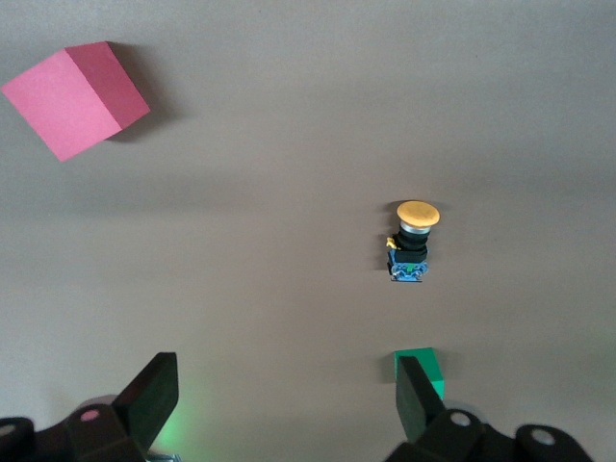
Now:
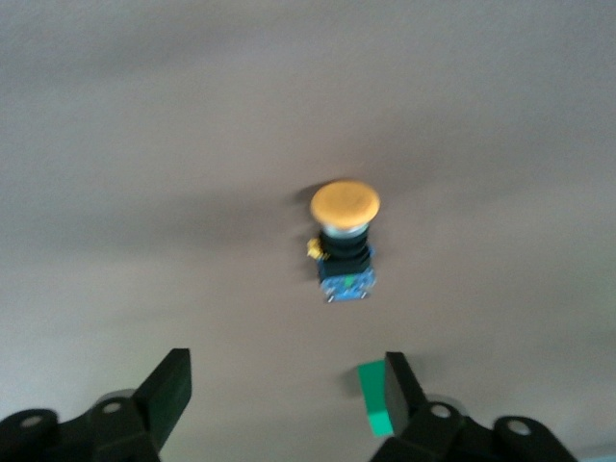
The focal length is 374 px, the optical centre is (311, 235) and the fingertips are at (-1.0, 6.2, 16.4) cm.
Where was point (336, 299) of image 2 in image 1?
[398, 280]
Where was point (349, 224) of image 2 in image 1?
[420, 225]
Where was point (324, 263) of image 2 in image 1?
[396, 252]
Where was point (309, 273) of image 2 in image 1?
[379, 263]
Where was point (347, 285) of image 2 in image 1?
[409, 270]
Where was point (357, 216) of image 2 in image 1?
[426, 220]
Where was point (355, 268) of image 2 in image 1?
[417, 258]
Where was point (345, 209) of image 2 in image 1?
[418, 215]
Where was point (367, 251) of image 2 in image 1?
[426, 248]
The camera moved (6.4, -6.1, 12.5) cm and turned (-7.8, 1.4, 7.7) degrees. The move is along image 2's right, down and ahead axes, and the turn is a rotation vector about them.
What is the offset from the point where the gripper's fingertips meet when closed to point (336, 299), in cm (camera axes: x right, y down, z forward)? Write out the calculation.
In image 1: (398, 280)
Lens distortion: small
With the camera's turn undone = (398, 280) rotated by (7.8, -1.4, -7.7) degrees = (390, 218)
Parallax in y = 218 - 299 = -81 px
Pixels from centre = 218 - 235 = -17 px
Depth = (focal length * move down - pixels from centre * move ahead) / parallax = (374 * (-6.1) - (-17) * 12.5) / (-81) = (-2281.4 - (-212.5)) / (-81) = -2068.9 / (-81) = 25.5 cm
Right of the camera = (x - centre x) * depth / focal length = (336 - 311) * 25.5 / 374 = 1.7 cm
Down from the camera = (y - centre y) * depth / focal length = (299 - 235) * 25.5 / 374 = 4.4 cm
Offset = (right, down, depth) - fingertips = (1.7, 4.4, 25.5) - (-1.0, 6.2, 16.4) = (2.7, -1.8, 9.1) cm
Between the fingers? no
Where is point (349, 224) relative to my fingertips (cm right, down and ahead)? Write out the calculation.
In image 1: (420, 225)
Lens distortion: small
With the camera's turn undone = (420, 225) rotated by (7.8, -1.4, -7.7) degrees = (406, 160)
Parallax in y = 160 - 224 = -64 px
Pixels from centre = 160 - 235 = -75 px
Depth = (focal length * move down - pixels from centre * move ahead) / parallax = (374 * (-6.1) - (-75) * 12.5) / (-64) = (-2281.4 - (-937.5)) / (-64) = -1343.9 / (-64) = 21.0 cm
Right of the camera = (x - centre x) * depth / focal length = (349 - 311) * 21.0 / 374 = 2.1 cm
Down from the camera = (y - centre y) * depth / focal length = (224 - 235) * 21.0 / 374 = -0.6 cm
Offset = (right, down, depth) - fingertips = (2.1, -0.6, 21.0) - (-1.0, 6.2, 16.4) = (3.1, -6.8, 4.6) cm
Between the fingers? no
